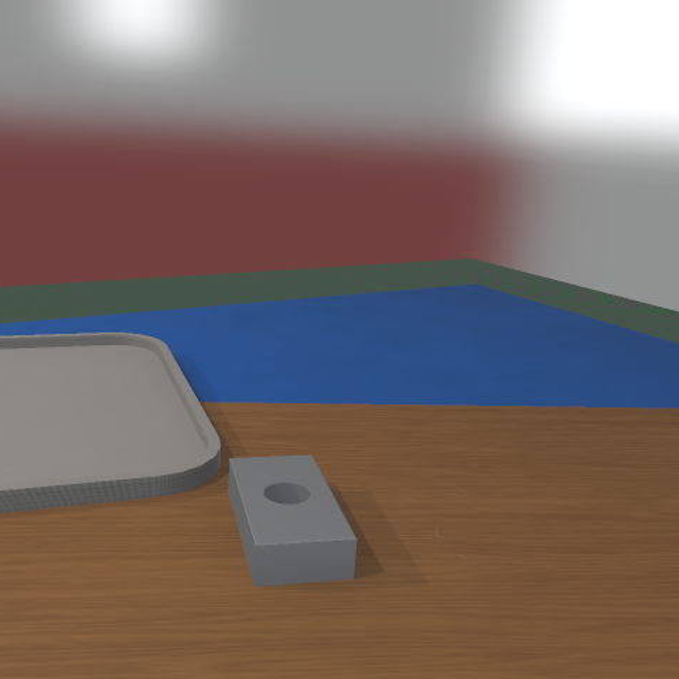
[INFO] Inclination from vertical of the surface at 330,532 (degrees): 89 deg
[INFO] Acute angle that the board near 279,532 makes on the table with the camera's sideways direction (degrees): 75 deg
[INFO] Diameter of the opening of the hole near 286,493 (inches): 0.8 inches
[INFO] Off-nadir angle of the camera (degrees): 74 deg
